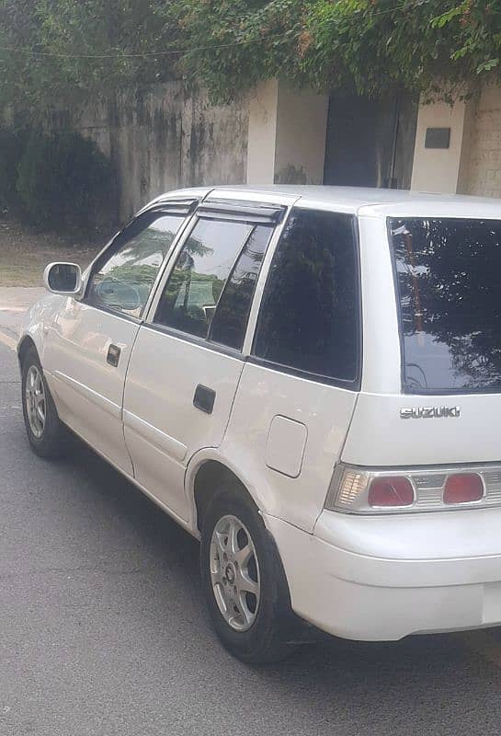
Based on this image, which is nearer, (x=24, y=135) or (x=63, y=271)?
(x=63, y=271)

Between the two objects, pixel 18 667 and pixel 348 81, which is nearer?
pixel 18 667

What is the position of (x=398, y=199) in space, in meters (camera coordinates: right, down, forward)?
(0.59, -0.67, 3.41)

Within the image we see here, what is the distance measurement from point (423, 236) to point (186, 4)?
9.95 meters

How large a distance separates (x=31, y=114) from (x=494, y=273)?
59.8 ft

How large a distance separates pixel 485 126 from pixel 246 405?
24.3 feet

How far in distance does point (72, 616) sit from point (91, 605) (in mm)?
121

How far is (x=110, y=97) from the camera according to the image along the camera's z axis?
17.2 meters

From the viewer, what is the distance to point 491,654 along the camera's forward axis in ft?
11.6

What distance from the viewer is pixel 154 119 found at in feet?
51.9

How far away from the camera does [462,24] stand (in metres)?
7.38

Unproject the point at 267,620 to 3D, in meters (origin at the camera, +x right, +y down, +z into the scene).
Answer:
(0.06, 0.92, 3.12)

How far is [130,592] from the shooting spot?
394cm

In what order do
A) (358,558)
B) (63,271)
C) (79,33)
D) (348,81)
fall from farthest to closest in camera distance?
1. (79,33)
2. (348,81)
3. (63,271)
4. (358,558)

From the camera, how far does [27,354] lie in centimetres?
579

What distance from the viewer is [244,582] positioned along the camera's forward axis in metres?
3.29

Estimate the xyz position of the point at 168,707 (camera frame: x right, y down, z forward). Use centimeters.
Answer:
(-30, 123, 309)

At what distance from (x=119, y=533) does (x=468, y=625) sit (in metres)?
2.27

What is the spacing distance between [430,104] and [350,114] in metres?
2.81

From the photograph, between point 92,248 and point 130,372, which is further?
point 92,248

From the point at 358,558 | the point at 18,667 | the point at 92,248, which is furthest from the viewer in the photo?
the point at 92,248

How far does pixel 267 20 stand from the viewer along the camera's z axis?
35.2ft

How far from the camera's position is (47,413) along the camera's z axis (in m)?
5.41
